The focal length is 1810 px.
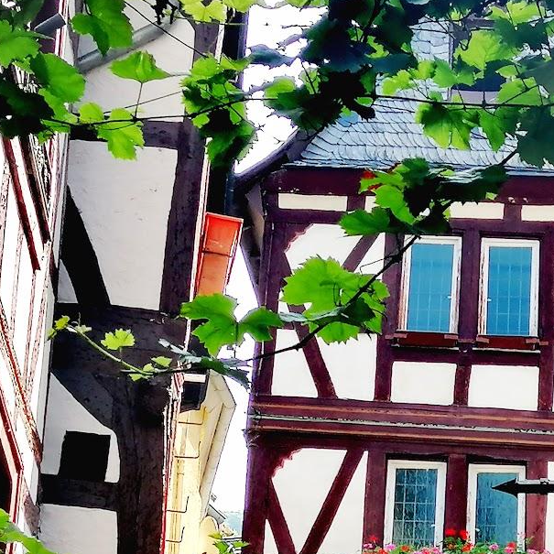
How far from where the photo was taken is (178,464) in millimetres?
16495

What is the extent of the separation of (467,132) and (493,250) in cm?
1360

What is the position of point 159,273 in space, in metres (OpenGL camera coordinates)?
(-0.66, 0.02, -10.31)

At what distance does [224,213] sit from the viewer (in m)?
14.1

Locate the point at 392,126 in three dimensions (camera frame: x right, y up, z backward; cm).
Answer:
(115, 150, -1818)

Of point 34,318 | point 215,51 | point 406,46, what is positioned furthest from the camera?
point 215,51

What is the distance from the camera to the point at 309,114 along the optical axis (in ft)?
11.8

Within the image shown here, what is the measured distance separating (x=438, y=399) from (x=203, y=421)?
310 cm

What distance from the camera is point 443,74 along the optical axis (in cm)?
381

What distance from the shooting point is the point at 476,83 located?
382 cm

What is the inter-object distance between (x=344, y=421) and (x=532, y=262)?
2.40m

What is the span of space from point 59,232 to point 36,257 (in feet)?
4.35

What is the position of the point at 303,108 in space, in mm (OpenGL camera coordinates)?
(53, 332, -3594)

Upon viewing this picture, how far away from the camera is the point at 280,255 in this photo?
1735 centimetres

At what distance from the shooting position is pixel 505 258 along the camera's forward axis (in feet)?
56.6

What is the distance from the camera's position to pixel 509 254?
17294 mm

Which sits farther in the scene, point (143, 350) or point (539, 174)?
point (539, 174)

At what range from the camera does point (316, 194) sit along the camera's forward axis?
17622mm

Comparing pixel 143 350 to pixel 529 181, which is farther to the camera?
pixel 529 181

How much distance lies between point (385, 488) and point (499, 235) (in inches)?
106

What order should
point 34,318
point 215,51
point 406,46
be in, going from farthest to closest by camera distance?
point 215,51 → point 34,318 → point 406,46

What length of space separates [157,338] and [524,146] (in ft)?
22.2
